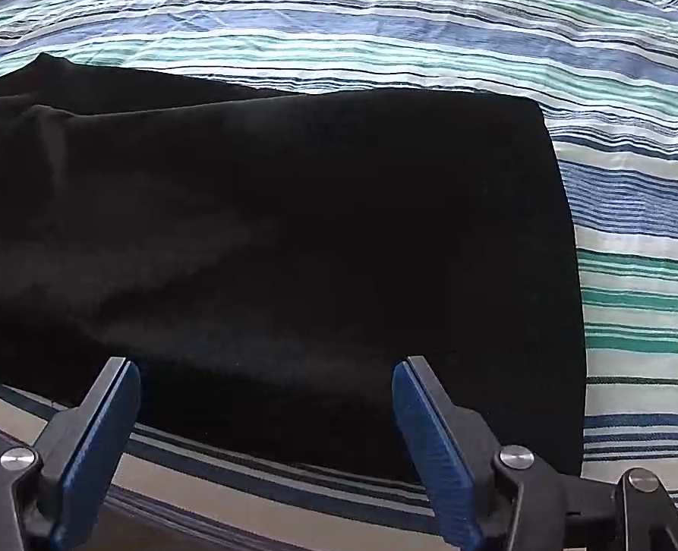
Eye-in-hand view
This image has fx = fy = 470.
range offset the surface at 581,58 behind the pants @ 197,253: 5.7 in
the surface at 169,408 depth from viewpoint: 6.2 in
farthest of the surface at 488,337 and the surface at 292,50: The surface at 292,50
the surface at 488,337 / the pants @ 197,253 distance: 4.7 in
